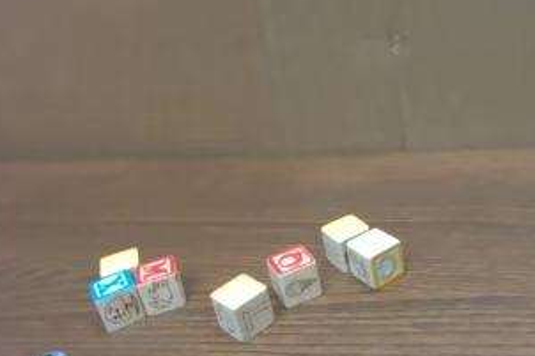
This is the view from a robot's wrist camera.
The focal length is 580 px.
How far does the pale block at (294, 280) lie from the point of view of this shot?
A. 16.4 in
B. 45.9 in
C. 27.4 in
A.
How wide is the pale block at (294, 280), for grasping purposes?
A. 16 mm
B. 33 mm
B.
